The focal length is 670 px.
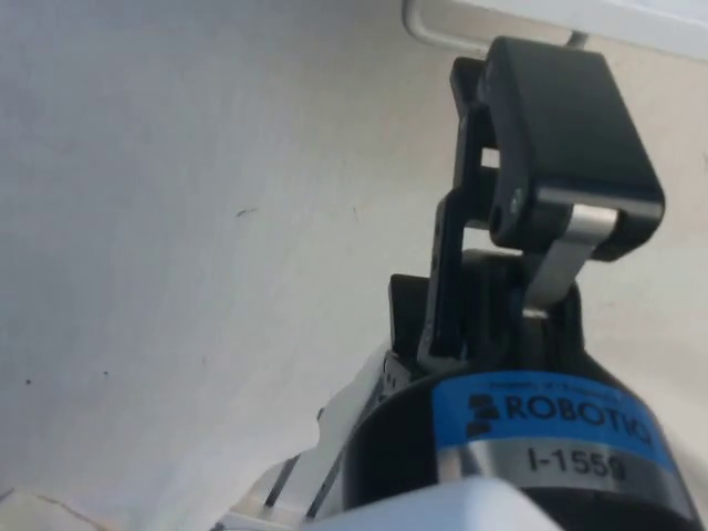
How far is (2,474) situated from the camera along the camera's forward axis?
1.829 ft

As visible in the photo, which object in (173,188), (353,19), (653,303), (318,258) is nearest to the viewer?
(353,19)

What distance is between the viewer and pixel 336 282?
1.716 ft

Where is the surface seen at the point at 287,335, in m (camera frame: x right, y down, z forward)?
(-0.055, 0.046, 0.536)

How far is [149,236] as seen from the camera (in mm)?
491

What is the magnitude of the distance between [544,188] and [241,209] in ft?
1.092

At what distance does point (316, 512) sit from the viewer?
2.010 ft

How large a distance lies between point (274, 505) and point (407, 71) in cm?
38.7

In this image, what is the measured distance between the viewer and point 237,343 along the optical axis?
21.02 inches

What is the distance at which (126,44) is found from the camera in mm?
438

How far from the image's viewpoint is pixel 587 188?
18.9 centimetres

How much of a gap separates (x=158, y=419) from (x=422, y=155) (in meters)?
0.300

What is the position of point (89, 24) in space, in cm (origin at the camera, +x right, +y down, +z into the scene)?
(-16.9, -16.0, 43.0)

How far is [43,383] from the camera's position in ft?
1.735

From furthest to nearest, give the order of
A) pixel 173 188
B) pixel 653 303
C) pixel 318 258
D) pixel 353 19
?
1. pixel 653 303
2. pixel 318 258
3. pixel 173 188
4. pixel 353 19

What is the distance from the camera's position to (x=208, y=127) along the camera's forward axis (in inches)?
18.32

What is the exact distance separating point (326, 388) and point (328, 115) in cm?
22.4

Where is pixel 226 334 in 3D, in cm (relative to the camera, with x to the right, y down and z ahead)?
(-10.2, 4.5, 53.0)

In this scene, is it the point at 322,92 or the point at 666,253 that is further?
the point at 666,253

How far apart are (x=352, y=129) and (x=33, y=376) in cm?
31.0

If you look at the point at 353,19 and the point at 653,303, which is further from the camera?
the point at 653,303

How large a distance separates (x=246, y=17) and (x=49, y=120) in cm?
14.8
